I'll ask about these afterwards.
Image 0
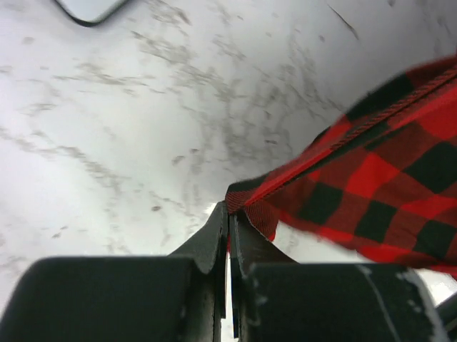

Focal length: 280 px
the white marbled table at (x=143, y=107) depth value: 13 inches
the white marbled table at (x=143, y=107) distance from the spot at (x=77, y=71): 4 inches
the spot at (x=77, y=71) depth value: 13 inches
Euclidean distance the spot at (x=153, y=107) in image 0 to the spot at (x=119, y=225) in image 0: 6 inches
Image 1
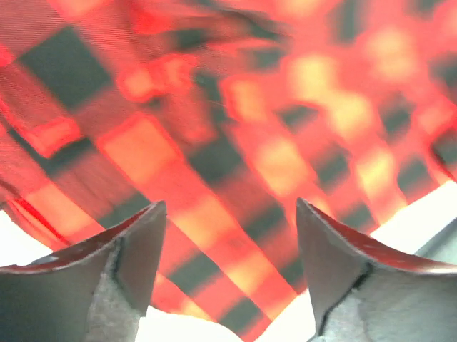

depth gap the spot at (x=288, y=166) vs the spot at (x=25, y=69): 3 inches
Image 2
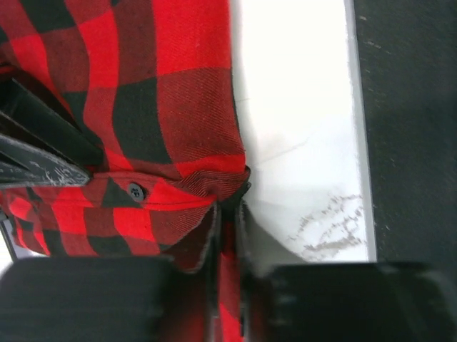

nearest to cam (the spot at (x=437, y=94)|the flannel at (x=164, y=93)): the spot at (x=437, y=94)
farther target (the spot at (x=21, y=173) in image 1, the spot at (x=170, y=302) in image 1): the spot at (x=170, y=302) in image 1
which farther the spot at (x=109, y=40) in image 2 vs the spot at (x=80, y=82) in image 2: the spot at (x=80, y=82) in image 2
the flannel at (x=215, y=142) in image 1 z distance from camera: 9 inches
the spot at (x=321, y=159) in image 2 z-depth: 5 inches
